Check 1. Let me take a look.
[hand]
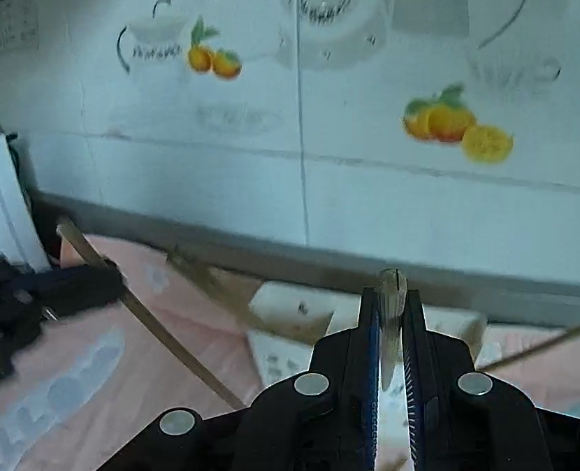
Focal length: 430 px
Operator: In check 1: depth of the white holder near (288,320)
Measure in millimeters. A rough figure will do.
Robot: roughly 394mm
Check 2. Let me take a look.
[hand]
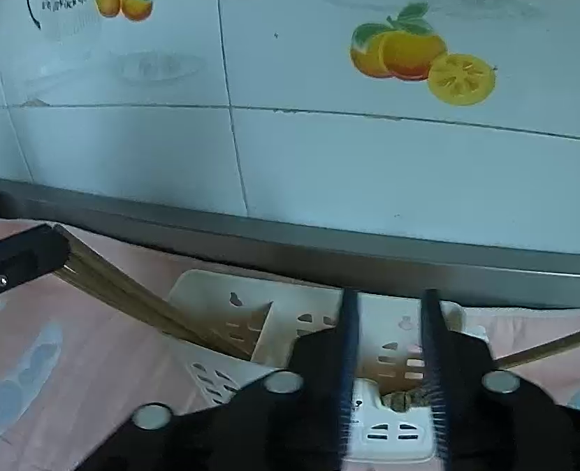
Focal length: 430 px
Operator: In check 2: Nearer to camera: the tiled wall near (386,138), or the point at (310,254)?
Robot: the tiled wall near (386,138)
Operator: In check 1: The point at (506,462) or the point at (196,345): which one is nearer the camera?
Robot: the point at (506,462)
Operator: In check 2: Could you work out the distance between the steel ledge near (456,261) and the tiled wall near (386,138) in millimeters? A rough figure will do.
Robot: roughly 116mm
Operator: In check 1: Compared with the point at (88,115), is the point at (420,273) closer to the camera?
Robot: yes
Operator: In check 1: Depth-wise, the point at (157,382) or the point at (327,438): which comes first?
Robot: the point at (327,438)
